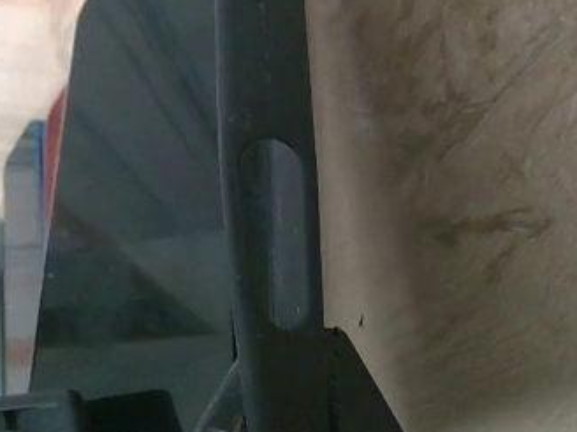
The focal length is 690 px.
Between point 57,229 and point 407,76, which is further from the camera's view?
point 57,229

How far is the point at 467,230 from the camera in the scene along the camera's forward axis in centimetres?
12.2

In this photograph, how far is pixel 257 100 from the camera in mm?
72

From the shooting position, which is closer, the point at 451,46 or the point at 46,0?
the point at 451,46

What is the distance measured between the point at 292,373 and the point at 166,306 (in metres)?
0.082

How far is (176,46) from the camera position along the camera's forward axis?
16.9cm

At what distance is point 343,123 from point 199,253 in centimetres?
4.2

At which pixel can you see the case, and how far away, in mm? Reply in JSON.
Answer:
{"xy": [266, 155], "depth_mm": 72}

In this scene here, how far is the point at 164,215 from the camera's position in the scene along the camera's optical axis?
0.154m

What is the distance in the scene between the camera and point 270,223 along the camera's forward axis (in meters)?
0.072

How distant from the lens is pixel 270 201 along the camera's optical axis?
0.072 metres

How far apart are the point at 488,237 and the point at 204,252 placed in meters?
0.056

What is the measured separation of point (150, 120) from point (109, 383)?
6.1 centimetres

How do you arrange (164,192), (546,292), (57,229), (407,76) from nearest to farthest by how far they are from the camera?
(546,292) → (407,76) → (164,192) → (57,229)

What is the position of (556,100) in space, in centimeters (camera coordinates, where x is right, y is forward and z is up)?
(4.2, 10.7, 1.8)

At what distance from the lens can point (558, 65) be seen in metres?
0.107

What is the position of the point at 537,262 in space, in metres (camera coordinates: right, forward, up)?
(0.039, 0.110, -0.007)

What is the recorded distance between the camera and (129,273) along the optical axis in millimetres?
161
